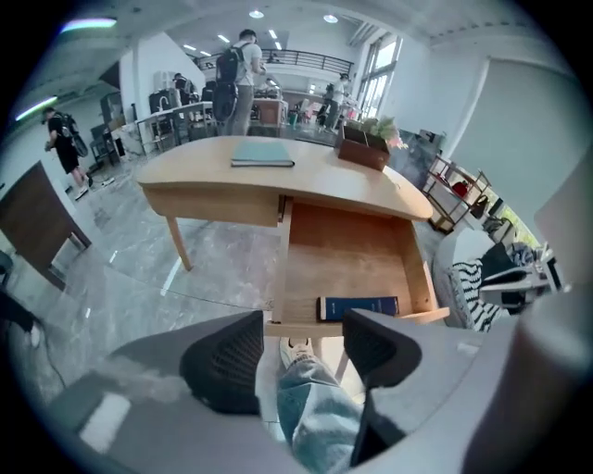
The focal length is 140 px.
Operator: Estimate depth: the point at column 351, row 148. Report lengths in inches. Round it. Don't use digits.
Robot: Seventeen inches.
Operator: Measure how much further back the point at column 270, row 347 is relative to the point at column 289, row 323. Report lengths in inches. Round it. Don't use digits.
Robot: Seven inches.
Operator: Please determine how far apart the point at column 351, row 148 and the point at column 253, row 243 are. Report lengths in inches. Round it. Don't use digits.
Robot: Twenty-four inches.
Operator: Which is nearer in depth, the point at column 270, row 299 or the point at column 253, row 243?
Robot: The point at column 270, row 299.
